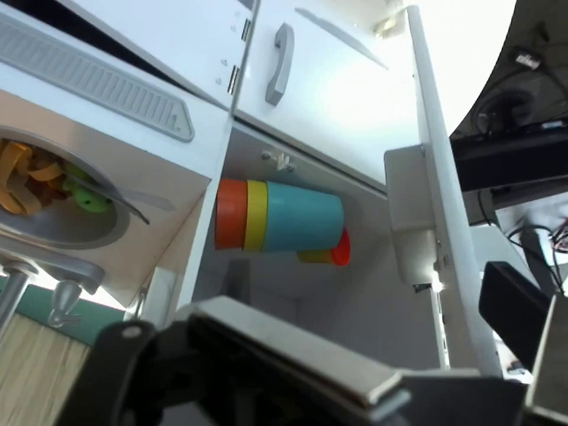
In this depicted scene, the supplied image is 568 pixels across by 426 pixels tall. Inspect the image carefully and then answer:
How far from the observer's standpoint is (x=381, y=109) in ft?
1.83

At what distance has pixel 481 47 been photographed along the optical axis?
0.72 metres

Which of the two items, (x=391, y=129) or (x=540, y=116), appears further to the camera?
(x=540, y=116)

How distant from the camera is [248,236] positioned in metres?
0.43

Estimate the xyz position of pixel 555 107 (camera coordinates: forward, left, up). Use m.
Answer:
(1.681, -1.052, 0.408)

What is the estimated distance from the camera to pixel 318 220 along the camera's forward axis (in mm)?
447

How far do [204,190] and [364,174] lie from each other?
18.1cm

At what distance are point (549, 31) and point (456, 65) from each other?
990 millimetres

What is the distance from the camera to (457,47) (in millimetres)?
725

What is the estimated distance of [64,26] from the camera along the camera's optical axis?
367 millimetres

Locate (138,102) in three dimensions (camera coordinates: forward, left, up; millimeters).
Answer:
(359, 120, 91)

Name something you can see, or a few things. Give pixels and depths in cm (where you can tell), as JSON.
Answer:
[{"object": "dispenser box", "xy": [409, 213]}, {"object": "sink", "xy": [32, 228], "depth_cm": 44.0}]

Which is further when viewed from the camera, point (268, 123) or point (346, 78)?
point (346, 78)

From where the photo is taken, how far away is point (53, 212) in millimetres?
441

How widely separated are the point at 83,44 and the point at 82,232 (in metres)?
0.18

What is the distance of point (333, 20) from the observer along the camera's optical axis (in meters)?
0.62

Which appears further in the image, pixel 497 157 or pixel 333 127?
pixel 497 157

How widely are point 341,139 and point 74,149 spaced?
26.3cm
